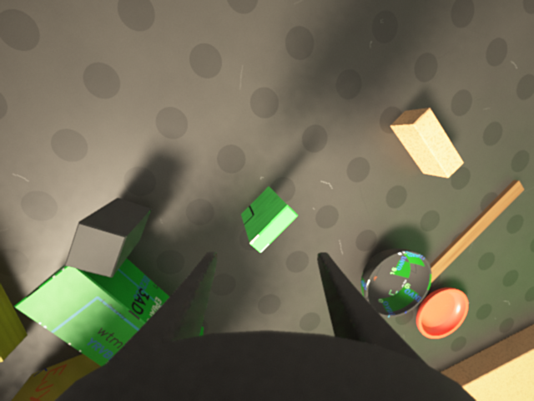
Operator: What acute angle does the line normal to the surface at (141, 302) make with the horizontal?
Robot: 0 deg.
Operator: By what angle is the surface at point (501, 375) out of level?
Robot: 0 deg.
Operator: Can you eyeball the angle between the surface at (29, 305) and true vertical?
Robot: 90 deg.
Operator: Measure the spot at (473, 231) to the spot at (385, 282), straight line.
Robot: 0.105 m.
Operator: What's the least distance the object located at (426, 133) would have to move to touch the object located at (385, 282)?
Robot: 0.068 m.
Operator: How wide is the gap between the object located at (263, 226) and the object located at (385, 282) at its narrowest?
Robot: 0.106 m.
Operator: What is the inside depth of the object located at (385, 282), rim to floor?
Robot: 0.017 m.
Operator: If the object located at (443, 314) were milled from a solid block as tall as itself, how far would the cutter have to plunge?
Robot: 0.008 m.
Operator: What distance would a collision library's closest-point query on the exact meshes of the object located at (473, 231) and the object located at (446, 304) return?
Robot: 0.008 m.
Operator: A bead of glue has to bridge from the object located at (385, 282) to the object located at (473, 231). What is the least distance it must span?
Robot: 0.009 m.
